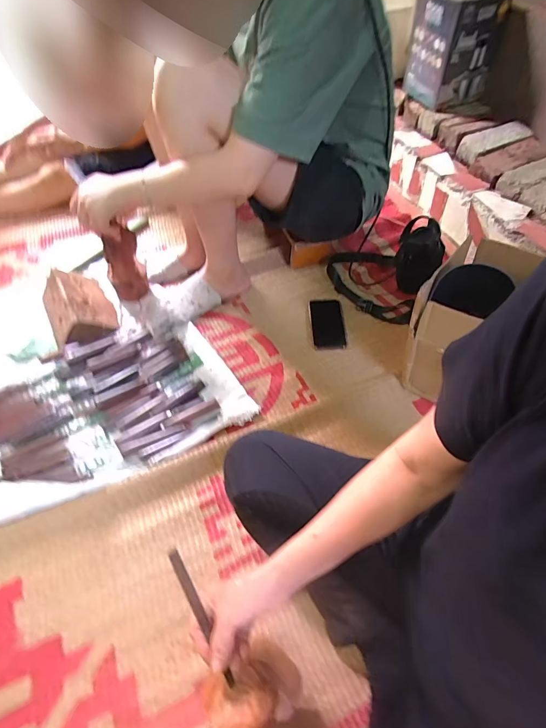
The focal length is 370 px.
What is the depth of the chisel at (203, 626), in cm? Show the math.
Edge pixels: (171, 549), (233, 686)
True size across the view: about 17.1 cm
Size in the image = sqrt((233 - 171)^2 + (686 - 549)^2) = 150 px
Distance from the camera = focal length * true size / size in the image = 370 * 17.1 / 150 = 42.2 cm
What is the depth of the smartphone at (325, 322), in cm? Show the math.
Edge pixels: (327, 299), (327, 350)
True size across the view: about 12.0 cm
Size in the image = 350 - 299 = 51 px
Distance from the camera = focal length * true size / size in the image = 370 * 12.0 / 51 = 87.1 cm
